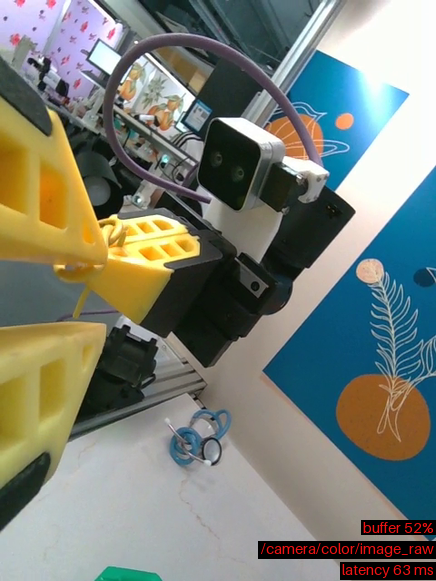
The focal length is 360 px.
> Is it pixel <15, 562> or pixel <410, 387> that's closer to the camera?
Pixel <15, 562>, I think.
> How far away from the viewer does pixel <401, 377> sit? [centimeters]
The depth is 65 cm.
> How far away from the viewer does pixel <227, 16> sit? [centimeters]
514 cm or so.
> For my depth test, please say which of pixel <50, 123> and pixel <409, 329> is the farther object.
It would be pixel <409, 329>.
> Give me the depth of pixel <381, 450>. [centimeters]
Around 66 cm.
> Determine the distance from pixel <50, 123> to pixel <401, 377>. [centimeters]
I'd say 72 cm.
